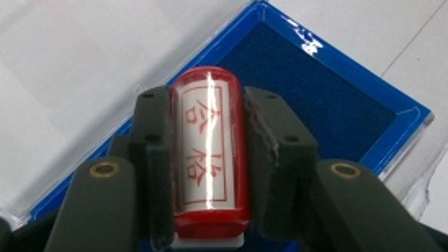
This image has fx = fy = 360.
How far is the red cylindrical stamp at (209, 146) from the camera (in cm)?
10.8
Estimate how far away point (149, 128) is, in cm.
9.2
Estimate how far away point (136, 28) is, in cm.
17.5
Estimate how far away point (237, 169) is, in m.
0.102
